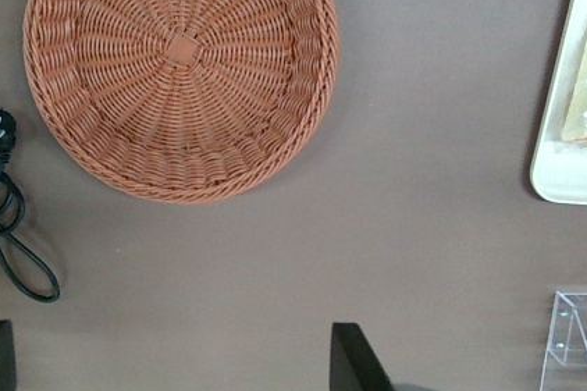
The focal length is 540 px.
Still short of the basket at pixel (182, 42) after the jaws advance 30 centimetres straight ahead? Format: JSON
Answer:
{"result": true}
